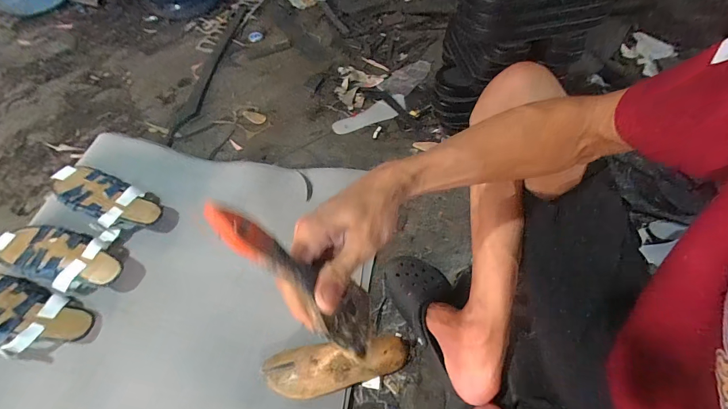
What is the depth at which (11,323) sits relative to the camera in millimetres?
570

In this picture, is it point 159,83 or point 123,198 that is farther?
point 159,83

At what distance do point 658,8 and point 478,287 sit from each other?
4.114ft

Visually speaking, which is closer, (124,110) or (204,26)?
(124,110)

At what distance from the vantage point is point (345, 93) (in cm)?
100.6

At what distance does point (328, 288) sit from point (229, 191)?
23.94 inches

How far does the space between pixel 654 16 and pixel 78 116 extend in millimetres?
1843

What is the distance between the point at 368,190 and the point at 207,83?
0.981 m

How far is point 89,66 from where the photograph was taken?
1.065 m

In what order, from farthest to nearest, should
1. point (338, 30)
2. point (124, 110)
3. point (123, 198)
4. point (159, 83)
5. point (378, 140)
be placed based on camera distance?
1. point (338, 30)
2. point (159, 83)
3. point (124, 110)
4. point (378, 140)
5. point (123, 198)

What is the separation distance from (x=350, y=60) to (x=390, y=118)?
0.297 metres

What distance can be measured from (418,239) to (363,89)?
52.5 centimetres

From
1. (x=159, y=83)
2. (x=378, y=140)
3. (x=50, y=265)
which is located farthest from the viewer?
(x=159, y=83)

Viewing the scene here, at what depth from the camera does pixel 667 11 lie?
1.133 metres

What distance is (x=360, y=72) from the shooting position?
105.7 cm

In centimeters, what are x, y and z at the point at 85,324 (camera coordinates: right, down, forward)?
(-50.4, 21.7, 61.1)

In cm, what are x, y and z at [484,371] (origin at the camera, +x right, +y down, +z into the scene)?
(16.7, 23.2, 46.8)

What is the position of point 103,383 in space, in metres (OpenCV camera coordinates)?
(-0.459, 0.316, 0.594)

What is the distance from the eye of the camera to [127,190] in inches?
28.45

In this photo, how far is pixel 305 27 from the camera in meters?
1.204

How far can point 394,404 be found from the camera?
1.794 feet

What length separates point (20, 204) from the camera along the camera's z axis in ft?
2.615

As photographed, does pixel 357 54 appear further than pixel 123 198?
Yes
